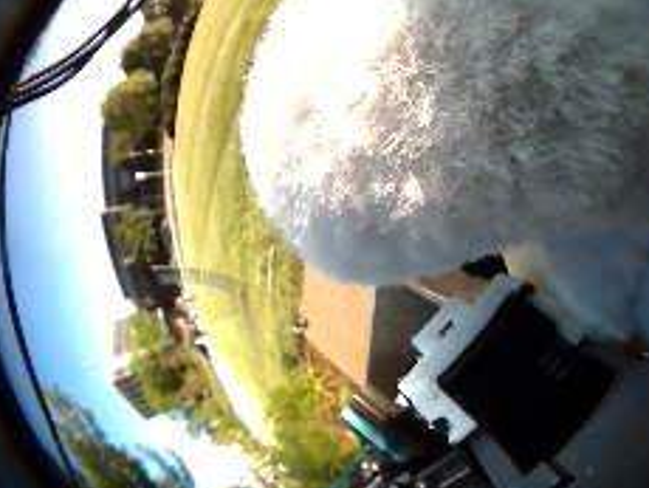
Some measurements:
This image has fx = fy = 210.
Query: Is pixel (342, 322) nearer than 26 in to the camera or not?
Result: Nope
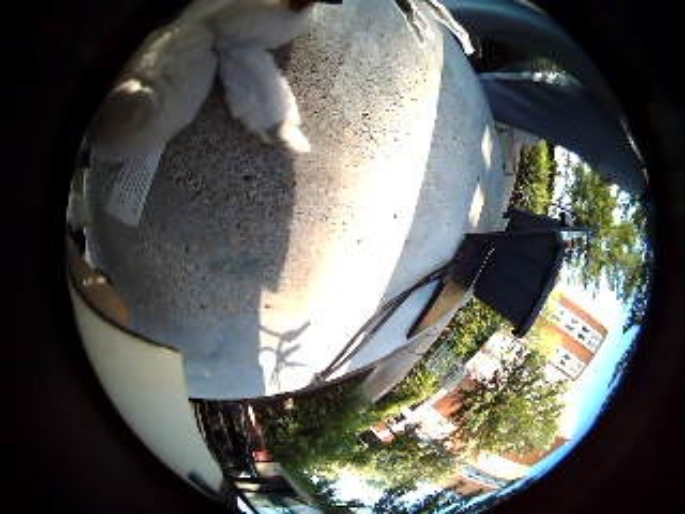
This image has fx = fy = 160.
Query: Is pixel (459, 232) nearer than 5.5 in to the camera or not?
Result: Nope
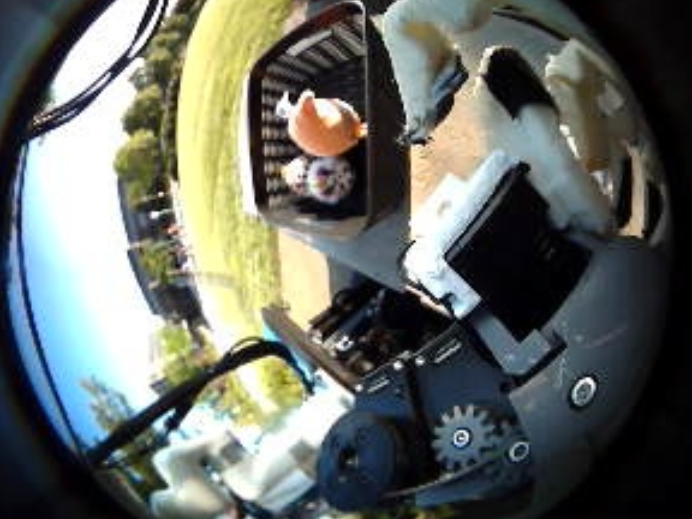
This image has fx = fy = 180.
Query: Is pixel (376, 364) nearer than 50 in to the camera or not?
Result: Yep
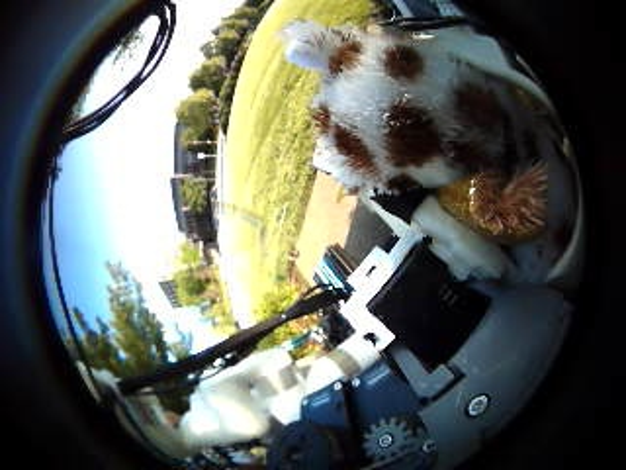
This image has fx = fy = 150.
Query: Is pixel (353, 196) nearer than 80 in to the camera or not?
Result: Yep
